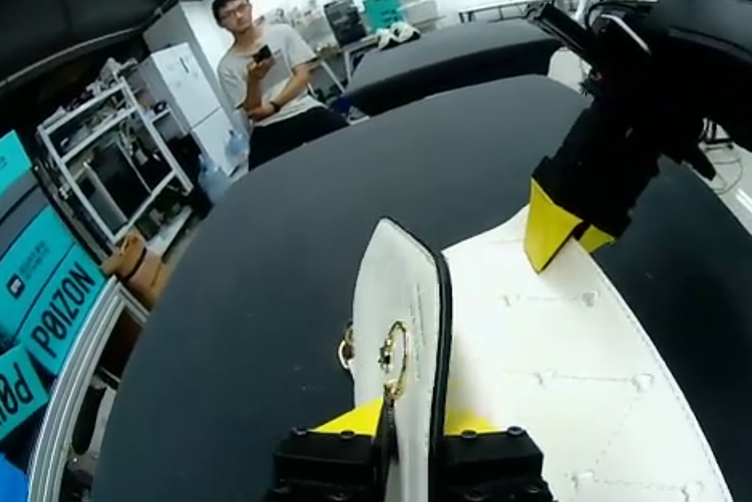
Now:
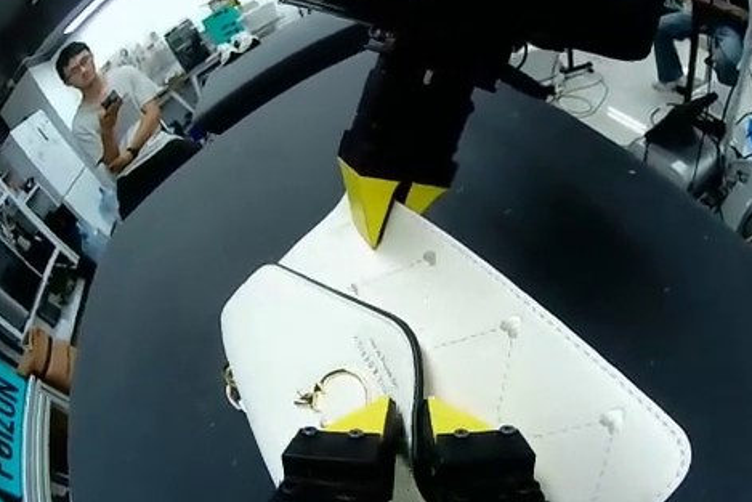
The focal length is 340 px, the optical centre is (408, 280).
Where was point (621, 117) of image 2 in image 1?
[749, 204]
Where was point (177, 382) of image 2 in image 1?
[280, 334]
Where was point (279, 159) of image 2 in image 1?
[436, 157]
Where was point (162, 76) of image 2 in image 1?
[315, 43]
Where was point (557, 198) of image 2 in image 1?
[692, 274]
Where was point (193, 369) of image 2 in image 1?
[302, 327]
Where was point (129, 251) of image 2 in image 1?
[257, 196]
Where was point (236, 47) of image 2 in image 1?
[396, 35]
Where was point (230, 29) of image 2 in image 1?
[389, 16]
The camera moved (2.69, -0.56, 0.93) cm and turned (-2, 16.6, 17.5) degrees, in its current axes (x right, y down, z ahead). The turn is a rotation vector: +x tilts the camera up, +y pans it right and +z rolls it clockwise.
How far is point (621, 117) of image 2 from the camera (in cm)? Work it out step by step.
In image 1: (749, 204)
Lens distortion: too large to triangulate
Depth by eye: about 139.7 cm
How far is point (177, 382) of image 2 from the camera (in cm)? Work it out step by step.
In image 1: (280, 334)
Lens distortion: too large to triangulate
Depth by eye: about 22.2 cm
